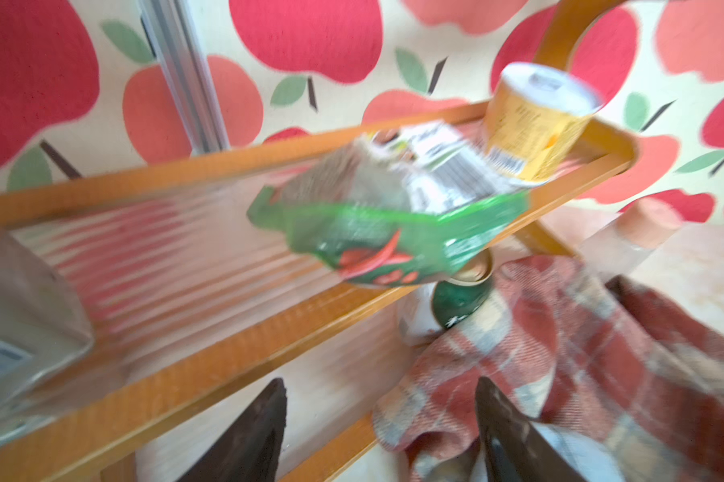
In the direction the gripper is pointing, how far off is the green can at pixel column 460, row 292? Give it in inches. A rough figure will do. About 3 inches along the axis.
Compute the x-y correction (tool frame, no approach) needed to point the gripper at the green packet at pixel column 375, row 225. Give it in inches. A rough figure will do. The offset is 0 inches left and 2 inches up.
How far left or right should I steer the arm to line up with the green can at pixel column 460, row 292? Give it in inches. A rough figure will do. My estimate is 2 inches right.
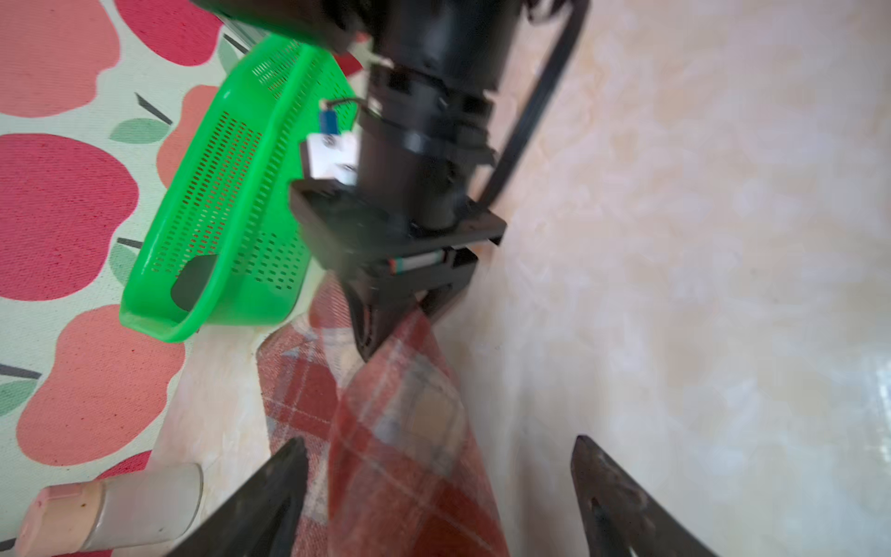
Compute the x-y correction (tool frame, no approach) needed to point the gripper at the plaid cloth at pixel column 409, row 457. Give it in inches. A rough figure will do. The offset is 1 inch left and 2 inches down.
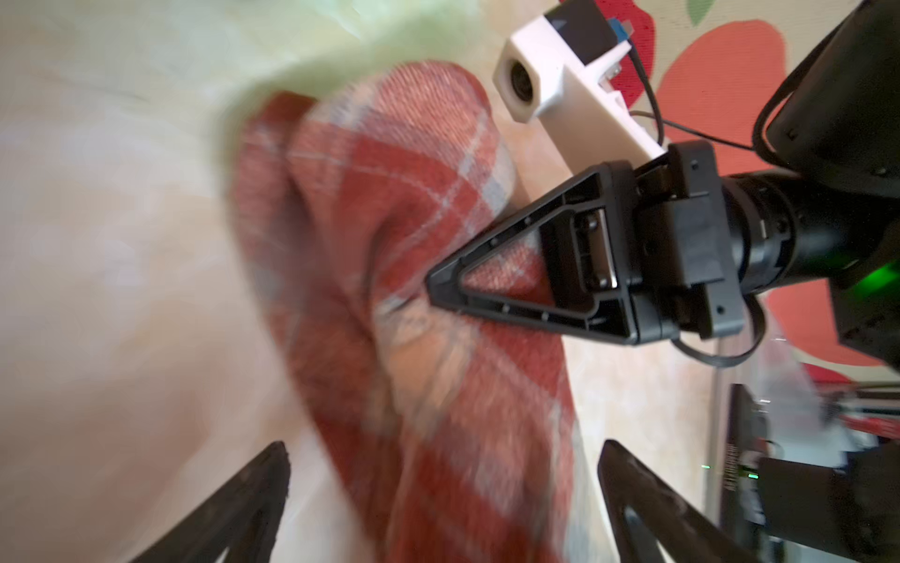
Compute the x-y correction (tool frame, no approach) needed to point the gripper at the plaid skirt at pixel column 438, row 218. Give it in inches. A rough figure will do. The offset is 0 inches left and 2 inches up.
